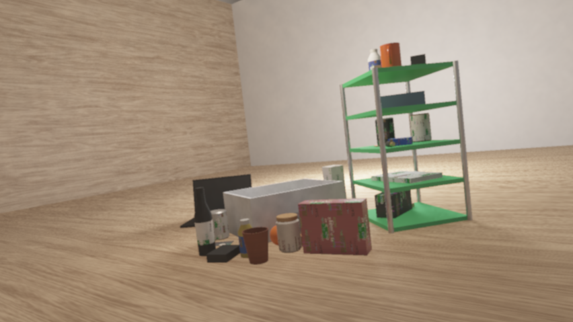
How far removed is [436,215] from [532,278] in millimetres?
598

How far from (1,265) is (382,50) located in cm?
166.8

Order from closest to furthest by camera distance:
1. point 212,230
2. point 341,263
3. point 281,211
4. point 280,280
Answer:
point 280,280, point 341,263, point 212,230, point 281,211

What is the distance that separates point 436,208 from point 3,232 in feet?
8.01

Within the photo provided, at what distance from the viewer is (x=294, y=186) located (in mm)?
1769

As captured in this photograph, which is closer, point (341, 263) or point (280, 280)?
point (280, 280)

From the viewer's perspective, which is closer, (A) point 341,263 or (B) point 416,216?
(A) point 341,263

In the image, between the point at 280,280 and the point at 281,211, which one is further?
the point at 281,211

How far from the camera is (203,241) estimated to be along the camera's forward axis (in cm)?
130.2

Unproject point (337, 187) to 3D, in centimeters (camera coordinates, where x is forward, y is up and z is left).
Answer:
(152.7, -10.4, -20.4)

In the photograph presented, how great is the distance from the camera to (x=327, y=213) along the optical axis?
1159mm

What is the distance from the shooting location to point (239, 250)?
1.29m

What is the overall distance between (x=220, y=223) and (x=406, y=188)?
70.8 centimetres

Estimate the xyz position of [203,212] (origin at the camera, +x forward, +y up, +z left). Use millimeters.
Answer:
(1301, -175, 281)

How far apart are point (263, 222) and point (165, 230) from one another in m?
0.65

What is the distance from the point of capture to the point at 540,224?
1225mm

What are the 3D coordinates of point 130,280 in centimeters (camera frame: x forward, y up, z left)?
(114.0, -35.5, 46.3)

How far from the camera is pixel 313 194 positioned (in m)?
1.47

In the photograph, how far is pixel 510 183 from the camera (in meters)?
2.01

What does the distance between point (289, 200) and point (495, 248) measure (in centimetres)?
67.8

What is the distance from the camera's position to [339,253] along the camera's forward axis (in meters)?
1.16

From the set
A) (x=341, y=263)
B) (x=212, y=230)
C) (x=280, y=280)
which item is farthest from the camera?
(x=212, y=230)

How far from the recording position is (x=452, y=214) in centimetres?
142.9
